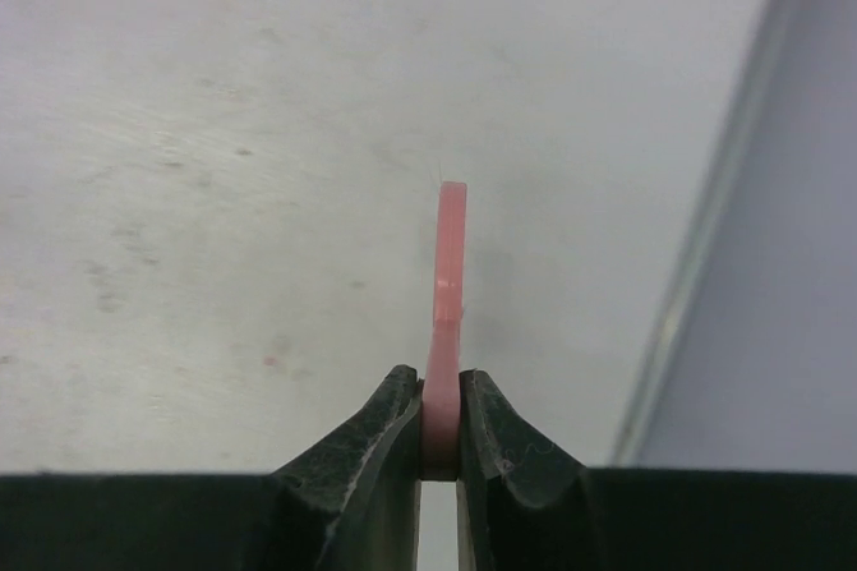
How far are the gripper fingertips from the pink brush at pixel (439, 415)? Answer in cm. 2.9cm
